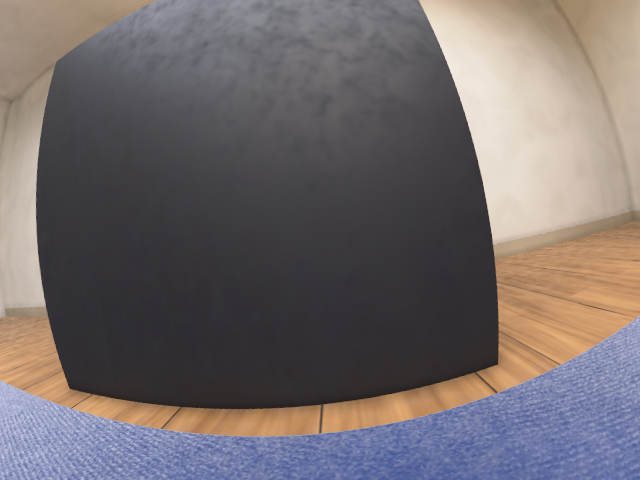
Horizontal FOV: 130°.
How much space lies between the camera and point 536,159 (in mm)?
1517

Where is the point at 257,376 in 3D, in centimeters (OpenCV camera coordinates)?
(-10.6, 23.2, 43.6)

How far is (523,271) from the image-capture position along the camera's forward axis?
103.6cm

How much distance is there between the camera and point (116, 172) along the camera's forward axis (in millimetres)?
449

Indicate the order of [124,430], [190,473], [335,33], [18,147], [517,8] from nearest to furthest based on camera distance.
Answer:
[190,473] → [124,430] → [335,33] → [517,8] → [18,147]

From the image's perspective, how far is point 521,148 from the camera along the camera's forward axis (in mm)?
1523

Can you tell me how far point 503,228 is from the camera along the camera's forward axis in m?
1.532

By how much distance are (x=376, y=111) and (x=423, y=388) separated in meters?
0.475

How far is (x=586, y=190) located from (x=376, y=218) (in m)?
2.291

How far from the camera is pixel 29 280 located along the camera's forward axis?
67.19 inches

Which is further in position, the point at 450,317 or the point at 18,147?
the point at 18,147

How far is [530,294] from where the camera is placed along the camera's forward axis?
728mm

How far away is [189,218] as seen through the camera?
44.1 cm

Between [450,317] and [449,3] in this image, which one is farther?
[449,3]

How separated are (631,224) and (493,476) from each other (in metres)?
2.699

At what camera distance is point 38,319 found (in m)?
1.508

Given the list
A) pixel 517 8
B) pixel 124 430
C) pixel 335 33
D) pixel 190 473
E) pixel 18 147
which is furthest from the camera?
pixel 18 147

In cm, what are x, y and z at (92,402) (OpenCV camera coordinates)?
(-51.4, 36.7, 41.7)

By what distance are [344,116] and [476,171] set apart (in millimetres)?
241

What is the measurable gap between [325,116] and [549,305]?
0.753m

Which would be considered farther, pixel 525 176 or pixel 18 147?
pixel 18 147

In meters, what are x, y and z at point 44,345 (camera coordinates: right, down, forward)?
(-1.300, 0.498, 0.814)

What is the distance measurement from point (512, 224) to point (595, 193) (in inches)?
40.11
